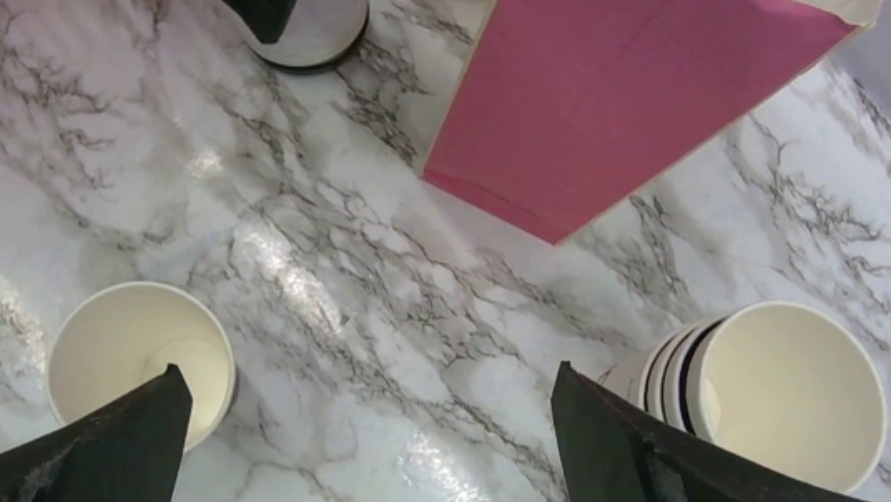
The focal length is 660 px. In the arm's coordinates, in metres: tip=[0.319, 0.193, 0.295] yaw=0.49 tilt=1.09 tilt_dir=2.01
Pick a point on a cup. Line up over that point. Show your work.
Cup: pixel (783, 388)
Spot straight below the gripper: (345, 427)
Offset right in the picture ≈ 0.203 m
Offset up in the picture ≈ 0.011 m
Picture right, in the arm's axes = (cos(yaw), sin(yaw)) = (cos(0.49), sin(0.49)) = (0.882, 0.471)
Picture up, in the arm's axes = (-sin(yaw), cos(yaw)) = (-0.471, 0.882)
Move = offset right × picture right + offset up × picture up = 0.203 × (0.882, 0.471) + 0.011 × (-0.471, 0.882) = (0.174, 0.105) m
New position = tip + move = (0.319, 0.193) + (0.174, 0.105) = (0.493, 0.298) m
Distance to move = √(0.174² + 0.105²) = 0.203 m
Lined up already (within 0.02 m)? 0.203 ≥ 0.02, so no
